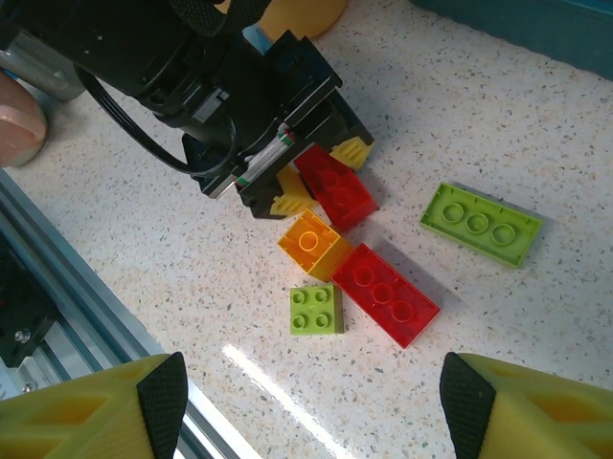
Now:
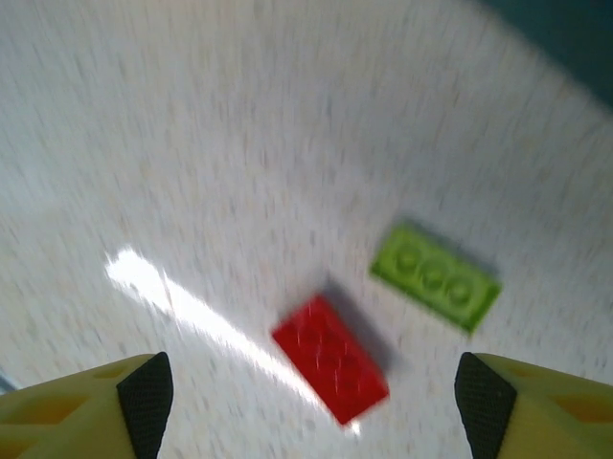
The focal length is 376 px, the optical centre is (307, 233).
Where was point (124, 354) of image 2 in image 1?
[231, 311]
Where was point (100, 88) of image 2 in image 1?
hidden
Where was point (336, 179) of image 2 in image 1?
[394, 164]
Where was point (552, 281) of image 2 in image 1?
[596, 223]
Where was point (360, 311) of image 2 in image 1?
[418, 263]
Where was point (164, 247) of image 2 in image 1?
[266, 226]
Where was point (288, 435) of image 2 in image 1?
[358, 379]
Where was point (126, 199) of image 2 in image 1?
hidden
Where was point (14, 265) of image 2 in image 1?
[166, 249]
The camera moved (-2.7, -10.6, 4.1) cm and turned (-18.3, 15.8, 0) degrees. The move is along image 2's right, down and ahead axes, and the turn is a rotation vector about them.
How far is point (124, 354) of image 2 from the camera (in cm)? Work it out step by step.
Same point in image 1: (231, 311)
Lens distortion: small
Without the rotation = (231, 311) rotated by (18.3, -15.8, 0) degrees = (115, 191)
Disparity in y = 191 - 354 = -163 px
Pixels from centre = 191 - 233 = -42 px
Depth = (focal length * move down - pixels from centre * move ahead) / disparity = (376 * (-10.6) - (-42) * 4.1) / (-163) = (-3985.6 - (-172.2)) / (-163) = -3813.4 / (-163) = 23.4 cm
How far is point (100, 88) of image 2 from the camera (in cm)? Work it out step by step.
Same point in image 1: hidden, so can't triangulate
Estimated depth ≈ 22.5 cm
